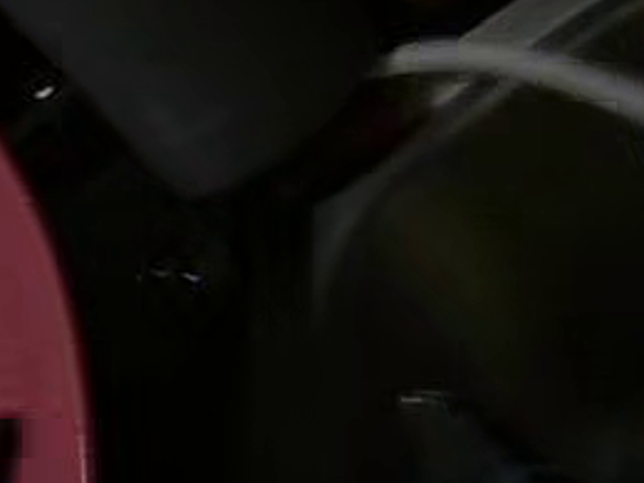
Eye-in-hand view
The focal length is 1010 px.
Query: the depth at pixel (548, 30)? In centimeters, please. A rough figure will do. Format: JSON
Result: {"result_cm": 39}
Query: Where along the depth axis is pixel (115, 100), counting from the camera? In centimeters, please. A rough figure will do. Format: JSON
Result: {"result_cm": 40}
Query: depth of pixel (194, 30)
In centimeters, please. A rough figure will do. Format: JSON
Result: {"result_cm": 38}
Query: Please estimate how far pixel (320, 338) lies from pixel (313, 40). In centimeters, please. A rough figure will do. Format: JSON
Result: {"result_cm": 12}
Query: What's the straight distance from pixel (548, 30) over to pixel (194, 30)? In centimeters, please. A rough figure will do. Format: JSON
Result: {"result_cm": 13}
